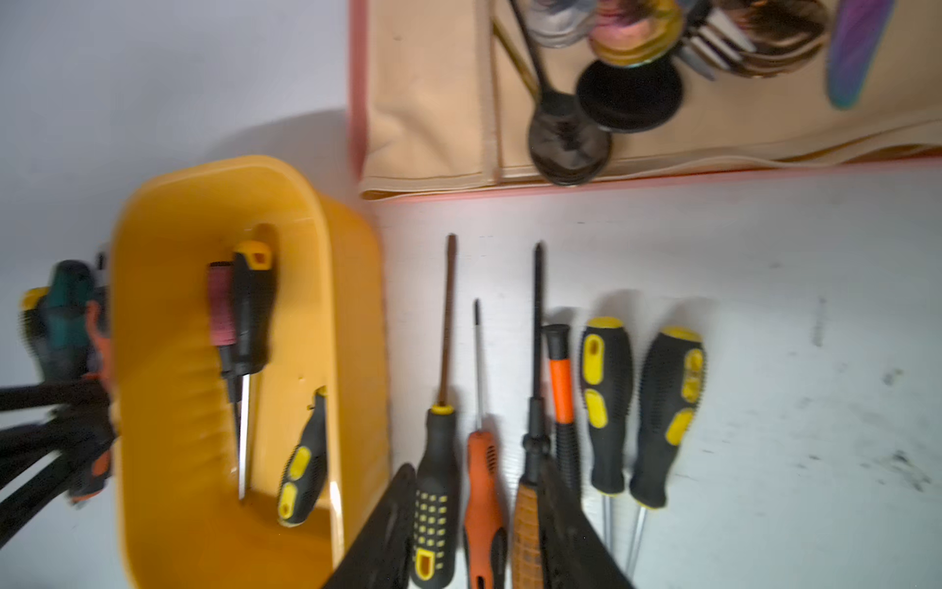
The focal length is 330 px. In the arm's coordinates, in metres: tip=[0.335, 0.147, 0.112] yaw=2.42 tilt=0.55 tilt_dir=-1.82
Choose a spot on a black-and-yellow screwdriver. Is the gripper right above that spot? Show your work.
Black-and-yellow screwdriver: at (675, 361)
Where the gripper would land: (520, 388)
Offset right in the picture: about 0.074 m
Offset up in the picture: about 0.022 m
Picture right, in the arm's axes = (cos(yaw), sin(yaw)) = (cos(2.42), sin(2.42)) = (-0.751, 0.661)
Picture up, in the arm's axes = (-sin(yaw), cos(yaw)) = (-0.661, -0.751)
Move = offset right * picture right + offset up * picture up = 0.074 * (-0.751, 0.661) + 0.022 * (-0.661, -0.751) = (-0.070, 0.032) m
Goal = tip + move = (0.335, 0.147) + (-0.070, 0.032) = (0.265, 0.179) m
Length of the move = sqrt((-0.070)^2 + 0.032^2) = 0.077 m
Lined up (within 0.02 m)? 0.077 >= 0.02, so no
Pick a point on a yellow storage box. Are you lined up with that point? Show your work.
Yellow storage box: at (201, 541)
Where the gripper would land: (520, 388)
Offset right in the picture: about -0.214 m
Offset up in the picture: about -0.106 m
Picture right, in the arm's axes = (cos(yaw), sin(yaw)) = (cos(2.42), sin(2.42)) = (-0.751, 0.661)
Picture up, in the arm's axes = (-sin(yaw), cos(yaw)) = (-0.661, -0.751)
Move = offset right * picture right + offset up * picture up = -0.214 * (-0.751, 0.661) + (-0.106) * (-0.661, -0.751) = (0.231, -0.062) m
Goal = tip + move = (0.335, 0.147) + (0.231, -0.062) = (0.566, 0.085) m
Length of the move = sqrt(0.231^2 + (-0.062)^2) = 0.239 m
Lined up (within 0.02 m)? 0.239 >= 0.02, so no
